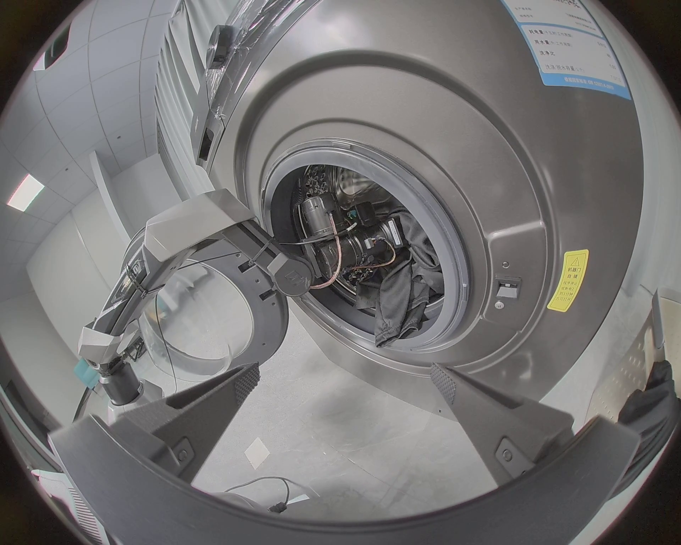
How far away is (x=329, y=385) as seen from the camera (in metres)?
0.59

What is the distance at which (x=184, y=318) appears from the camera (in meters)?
0.36

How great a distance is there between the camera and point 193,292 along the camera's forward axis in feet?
1.12

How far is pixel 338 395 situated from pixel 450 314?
1.772 feet

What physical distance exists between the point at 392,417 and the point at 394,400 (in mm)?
53

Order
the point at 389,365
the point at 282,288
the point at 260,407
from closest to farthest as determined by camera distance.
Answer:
the point at 282,288, the point at 389,365, the point at 260,407

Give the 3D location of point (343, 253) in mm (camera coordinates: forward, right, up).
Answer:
(258, 2, 25)

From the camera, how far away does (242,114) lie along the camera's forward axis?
160 millimetres

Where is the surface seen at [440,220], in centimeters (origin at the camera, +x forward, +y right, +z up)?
(12.3, 7.3, 3.8)

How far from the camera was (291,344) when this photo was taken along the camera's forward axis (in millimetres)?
837

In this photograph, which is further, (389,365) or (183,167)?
(183,167)

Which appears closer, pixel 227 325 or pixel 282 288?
pixel 282 288

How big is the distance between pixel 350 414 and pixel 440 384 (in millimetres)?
543

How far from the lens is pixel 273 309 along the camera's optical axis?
0.40 metres

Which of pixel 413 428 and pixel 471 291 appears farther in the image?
pixel 413 428

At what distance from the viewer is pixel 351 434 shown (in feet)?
1.39

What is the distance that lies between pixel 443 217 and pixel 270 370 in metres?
0.89

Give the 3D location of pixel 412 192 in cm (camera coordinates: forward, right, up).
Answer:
(12.4, 5.2, 5.8)

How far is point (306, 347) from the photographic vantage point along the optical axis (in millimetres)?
784

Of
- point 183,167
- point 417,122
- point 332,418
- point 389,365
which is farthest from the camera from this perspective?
point 183,167

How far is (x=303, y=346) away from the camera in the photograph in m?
0.80

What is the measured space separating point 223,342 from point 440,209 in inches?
20.99

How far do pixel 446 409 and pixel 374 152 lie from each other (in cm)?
50.8
